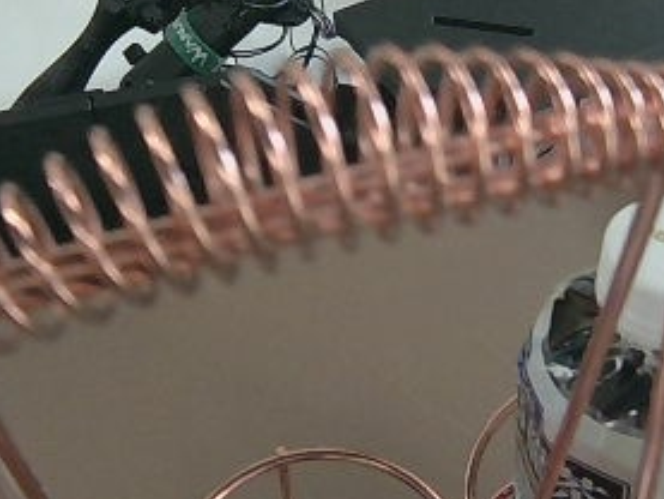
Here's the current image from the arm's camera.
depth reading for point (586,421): 26 centimetres
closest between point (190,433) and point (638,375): point (638,375)
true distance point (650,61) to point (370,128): 47 centimetres
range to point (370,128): 12 centimetres
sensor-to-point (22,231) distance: 11 centimetres
